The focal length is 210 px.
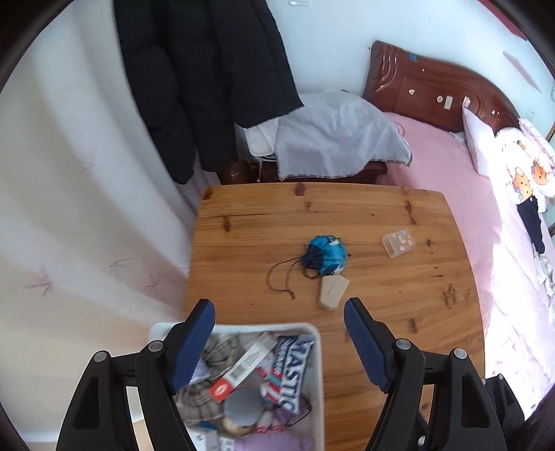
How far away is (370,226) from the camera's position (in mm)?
436

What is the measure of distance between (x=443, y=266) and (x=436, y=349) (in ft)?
0.633

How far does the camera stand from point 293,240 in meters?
0.425

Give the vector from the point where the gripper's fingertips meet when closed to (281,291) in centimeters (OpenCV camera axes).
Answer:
(1.0, 6.6, 24.8)

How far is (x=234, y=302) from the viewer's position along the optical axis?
0.371 metres

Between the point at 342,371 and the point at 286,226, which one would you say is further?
the point at 286,226

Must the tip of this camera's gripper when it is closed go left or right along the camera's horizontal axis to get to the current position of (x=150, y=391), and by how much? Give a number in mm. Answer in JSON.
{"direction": "left", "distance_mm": 42}

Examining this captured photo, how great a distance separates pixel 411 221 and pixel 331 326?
314 millimetres

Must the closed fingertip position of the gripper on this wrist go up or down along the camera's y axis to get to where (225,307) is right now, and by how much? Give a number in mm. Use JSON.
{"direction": "down", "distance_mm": 95}

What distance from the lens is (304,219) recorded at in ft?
1.463

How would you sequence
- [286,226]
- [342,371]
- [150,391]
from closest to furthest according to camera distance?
[150,391], [342,371], [286,226]

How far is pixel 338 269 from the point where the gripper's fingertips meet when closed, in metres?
0.260

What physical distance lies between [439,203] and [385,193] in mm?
185

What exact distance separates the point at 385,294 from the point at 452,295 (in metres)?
0.193

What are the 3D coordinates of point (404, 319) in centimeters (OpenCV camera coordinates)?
(25.2, 16.3, 34.1)

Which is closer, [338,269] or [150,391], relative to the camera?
[150,391]

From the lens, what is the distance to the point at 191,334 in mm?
83

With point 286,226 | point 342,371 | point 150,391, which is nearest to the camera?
point 150,391

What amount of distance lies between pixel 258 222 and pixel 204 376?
0.313 m

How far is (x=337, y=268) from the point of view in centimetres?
36.4

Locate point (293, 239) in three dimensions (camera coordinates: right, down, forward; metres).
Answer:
(0.034, 0.007, 0.425)

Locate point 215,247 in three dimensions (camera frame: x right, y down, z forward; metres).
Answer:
(-0.123, 0.023, 0.419)

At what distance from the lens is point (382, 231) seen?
0.431 meters

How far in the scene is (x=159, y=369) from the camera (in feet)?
0.197

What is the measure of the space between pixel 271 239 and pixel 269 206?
0.080 meters

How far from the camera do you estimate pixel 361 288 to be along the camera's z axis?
0.377 meters
